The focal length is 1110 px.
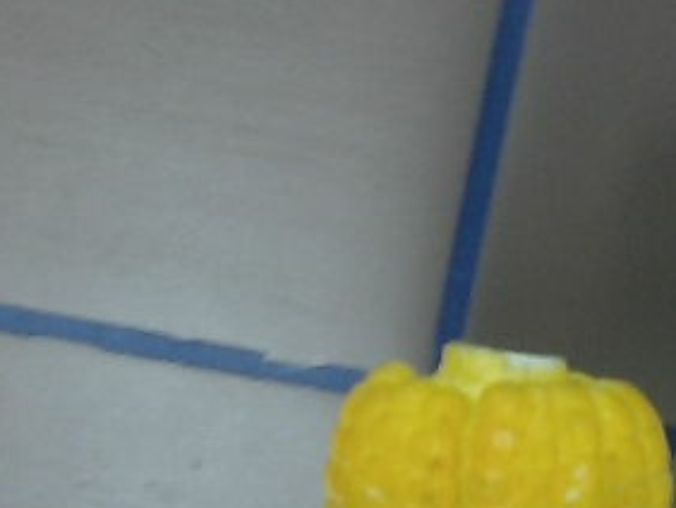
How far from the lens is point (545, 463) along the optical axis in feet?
0.460

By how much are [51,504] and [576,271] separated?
0.205m

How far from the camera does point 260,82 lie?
14.71 inches

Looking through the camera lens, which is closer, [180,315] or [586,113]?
[586,113]

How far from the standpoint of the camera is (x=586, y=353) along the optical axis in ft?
1.229

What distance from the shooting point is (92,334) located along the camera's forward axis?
1.287 feet

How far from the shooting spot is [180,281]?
0.387 m

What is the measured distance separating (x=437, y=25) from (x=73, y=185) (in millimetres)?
134

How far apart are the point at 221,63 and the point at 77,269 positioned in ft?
0.285

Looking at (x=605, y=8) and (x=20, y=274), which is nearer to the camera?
(x=605, y=8)

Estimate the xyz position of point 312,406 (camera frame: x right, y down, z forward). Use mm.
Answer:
(-9, 53, 388)

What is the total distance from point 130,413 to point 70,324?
37 millimetres

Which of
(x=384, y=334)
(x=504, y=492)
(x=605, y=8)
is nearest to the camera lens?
(x=504, y=492)

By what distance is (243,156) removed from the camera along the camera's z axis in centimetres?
37.8

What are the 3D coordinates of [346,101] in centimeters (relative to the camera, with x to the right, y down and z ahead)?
(0.3, -5.0, 37.1)

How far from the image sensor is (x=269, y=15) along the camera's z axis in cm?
37.0

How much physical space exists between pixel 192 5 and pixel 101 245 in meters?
0.086

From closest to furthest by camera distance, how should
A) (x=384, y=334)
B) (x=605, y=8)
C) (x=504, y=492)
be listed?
1. (x=504, y=492)
2. (x=605, y=8)
3. (x=384, y=334)

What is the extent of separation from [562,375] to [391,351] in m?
0.231

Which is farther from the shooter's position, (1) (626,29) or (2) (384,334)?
(2) (384,334)

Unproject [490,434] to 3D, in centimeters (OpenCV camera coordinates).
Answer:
(2.0, 2.4, 14.3)

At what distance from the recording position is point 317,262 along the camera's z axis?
1.248ft

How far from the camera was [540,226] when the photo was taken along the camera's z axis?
37.0 centimetres
